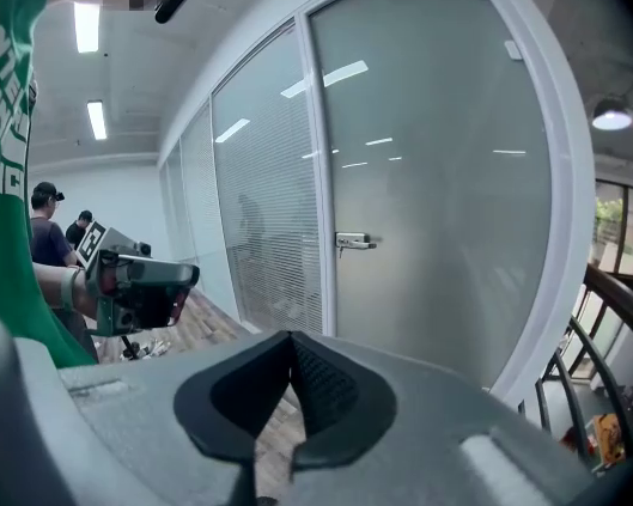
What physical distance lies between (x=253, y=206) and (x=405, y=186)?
925 millimetres

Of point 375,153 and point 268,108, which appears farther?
point 268,108

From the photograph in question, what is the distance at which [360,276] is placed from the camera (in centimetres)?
86.1

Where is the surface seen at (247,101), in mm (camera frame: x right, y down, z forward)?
(-439, -1023, 925)

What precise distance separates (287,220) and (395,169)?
60.7 centimetres

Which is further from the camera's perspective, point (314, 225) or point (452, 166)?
point (314, 225)

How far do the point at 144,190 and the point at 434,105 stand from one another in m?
4.867

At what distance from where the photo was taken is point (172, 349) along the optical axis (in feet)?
4.283

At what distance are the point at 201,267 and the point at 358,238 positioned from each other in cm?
217.5

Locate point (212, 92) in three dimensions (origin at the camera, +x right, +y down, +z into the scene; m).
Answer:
(-0.890, -1.437, 1.104)

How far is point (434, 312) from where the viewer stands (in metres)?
0.688

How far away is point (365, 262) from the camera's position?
2.720ft

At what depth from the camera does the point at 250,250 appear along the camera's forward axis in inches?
51.24

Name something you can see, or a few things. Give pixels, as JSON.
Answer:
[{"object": "frosted glass door", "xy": [434, 172]}]

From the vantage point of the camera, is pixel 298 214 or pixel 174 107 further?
pixel 174 107

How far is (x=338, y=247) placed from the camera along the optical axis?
88.9 cm

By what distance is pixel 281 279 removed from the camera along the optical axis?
116.7 cm

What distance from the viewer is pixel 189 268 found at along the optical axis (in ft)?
0.624
